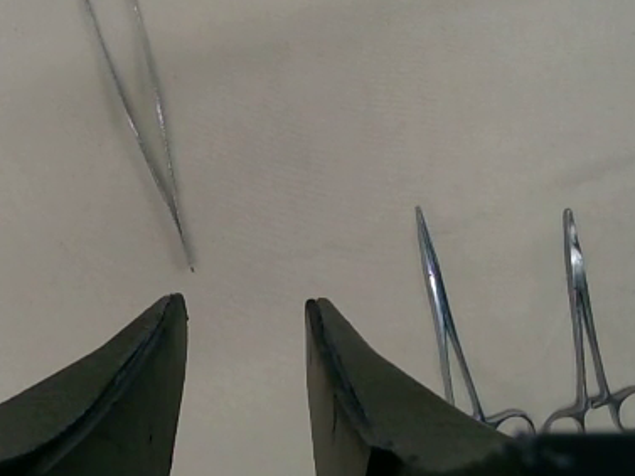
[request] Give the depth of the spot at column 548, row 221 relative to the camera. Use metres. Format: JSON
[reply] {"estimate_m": 0.348}
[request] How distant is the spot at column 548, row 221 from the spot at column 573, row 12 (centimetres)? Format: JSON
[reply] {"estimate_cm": 10.3}
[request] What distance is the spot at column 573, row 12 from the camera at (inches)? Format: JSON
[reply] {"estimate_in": 12.8}
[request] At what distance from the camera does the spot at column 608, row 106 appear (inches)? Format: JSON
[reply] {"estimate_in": 13.4}
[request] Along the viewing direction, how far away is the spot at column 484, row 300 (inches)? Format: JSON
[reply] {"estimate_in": 13.8}
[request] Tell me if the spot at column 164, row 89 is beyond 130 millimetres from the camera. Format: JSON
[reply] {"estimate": true}
